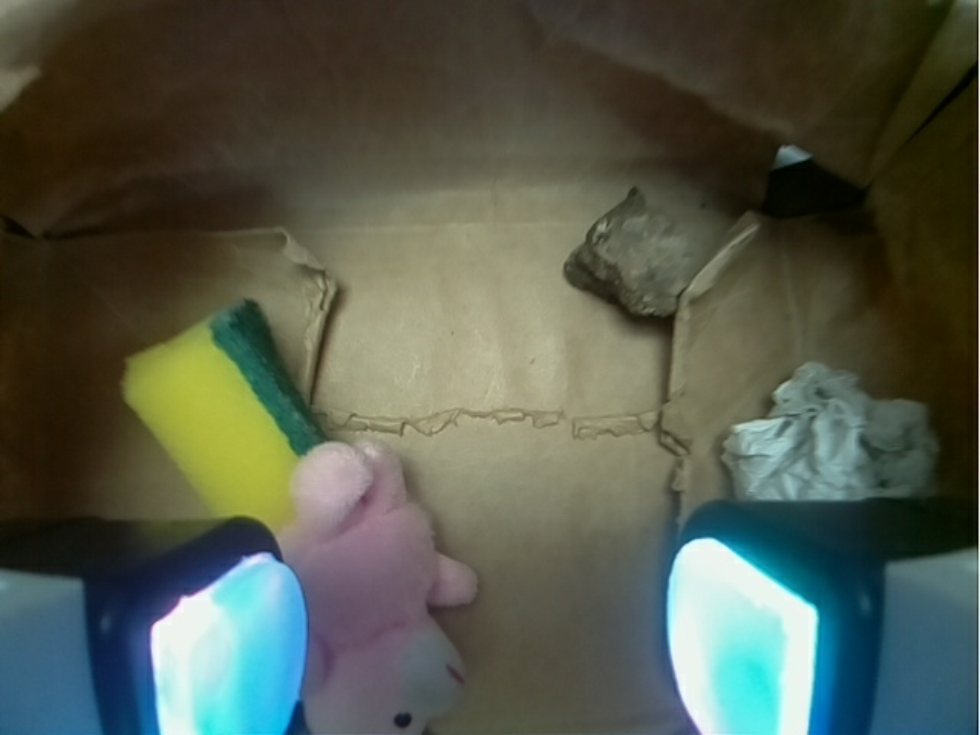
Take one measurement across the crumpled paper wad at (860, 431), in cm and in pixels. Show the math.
Physical size ≈ 5.1 cm
Edges: (728, 431), (933, 431)
Apparent size = 933 - 728 = 205 px
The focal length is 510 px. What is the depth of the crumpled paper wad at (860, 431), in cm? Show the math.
Distance = focal length × physical size / apparent size = 510 × 5.1 / 205 = 12.7 cm
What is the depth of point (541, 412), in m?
0.151
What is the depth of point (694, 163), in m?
0.160
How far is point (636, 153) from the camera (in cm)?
15.9
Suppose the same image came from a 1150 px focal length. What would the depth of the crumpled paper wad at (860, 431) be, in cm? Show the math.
Distance = focal length × physical size / apparent size = 1150 × 5.1 / 205 = 28.6 cm
